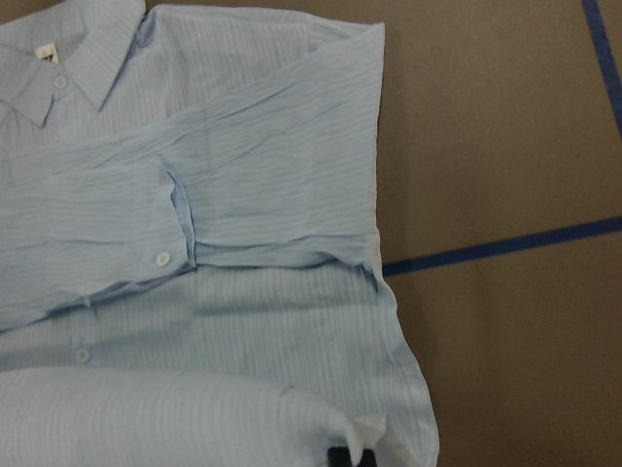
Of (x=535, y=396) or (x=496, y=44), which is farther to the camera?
(x=496, y=44)

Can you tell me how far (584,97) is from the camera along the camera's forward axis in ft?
1.032

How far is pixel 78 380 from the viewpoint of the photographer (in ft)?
0.768

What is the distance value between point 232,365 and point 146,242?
5.12 inches

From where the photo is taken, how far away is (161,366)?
0.373 m

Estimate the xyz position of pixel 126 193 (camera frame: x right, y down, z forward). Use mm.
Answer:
(-165, -35, 400)

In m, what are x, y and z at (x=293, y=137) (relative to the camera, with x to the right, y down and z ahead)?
(-0.015, -0.076, 0.363)

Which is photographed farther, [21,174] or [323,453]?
[21,174]

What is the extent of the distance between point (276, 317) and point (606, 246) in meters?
0.239

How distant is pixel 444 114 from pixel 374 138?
55 millimetres

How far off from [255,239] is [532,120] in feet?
0.738

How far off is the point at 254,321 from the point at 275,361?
0.035 meters

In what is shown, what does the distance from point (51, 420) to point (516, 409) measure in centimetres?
28.3

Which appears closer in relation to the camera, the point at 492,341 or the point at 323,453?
the point at 323,453

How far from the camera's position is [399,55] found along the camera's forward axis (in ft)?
1.147

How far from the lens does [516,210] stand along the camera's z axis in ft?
1.046

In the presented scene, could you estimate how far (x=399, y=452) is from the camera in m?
0.183

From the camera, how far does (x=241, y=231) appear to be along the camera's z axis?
36.7cm

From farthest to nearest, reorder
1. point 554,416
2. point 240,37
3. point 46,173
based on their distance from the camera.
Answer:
point 46,173 → point 240,37 → point 554,416

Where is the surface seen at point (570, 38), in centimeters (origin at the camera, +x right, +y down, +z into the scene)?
(18.5, -13.9, 32.1)

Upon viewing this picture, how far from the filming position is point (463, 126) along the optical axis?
0.333 metres

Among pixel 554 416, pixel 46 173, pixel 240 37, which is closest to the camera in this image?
pixel 554 416

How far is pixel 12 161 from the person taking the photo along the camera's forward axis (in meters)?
0.437
